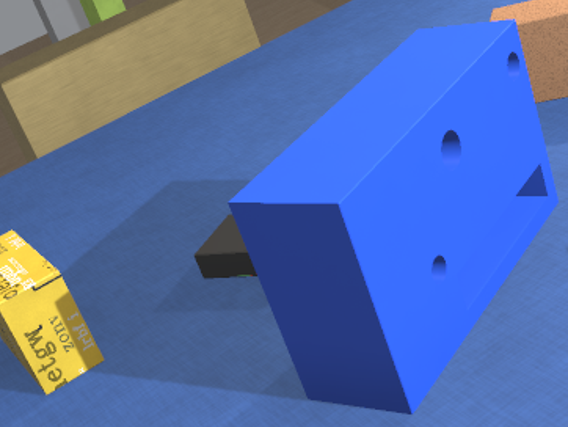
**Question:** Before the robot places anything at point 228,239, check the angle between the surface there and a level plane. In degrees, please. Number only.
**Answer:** 0

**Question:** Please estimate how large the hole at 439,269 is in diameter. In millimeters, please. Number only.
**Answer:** 14

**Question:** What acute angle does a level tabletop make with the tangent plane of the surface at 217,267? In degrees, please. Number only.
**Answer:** 90

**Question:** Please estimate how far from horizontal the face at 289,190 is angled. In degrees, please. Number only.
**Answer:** 0

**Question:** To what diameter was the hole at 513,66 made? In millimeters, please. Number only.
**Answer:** 15

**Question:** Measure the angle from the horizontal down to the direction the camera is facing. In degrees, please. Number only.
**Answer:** 25

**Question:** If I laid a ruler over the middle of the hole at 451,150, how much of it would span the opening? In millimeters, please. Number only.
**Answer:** 19

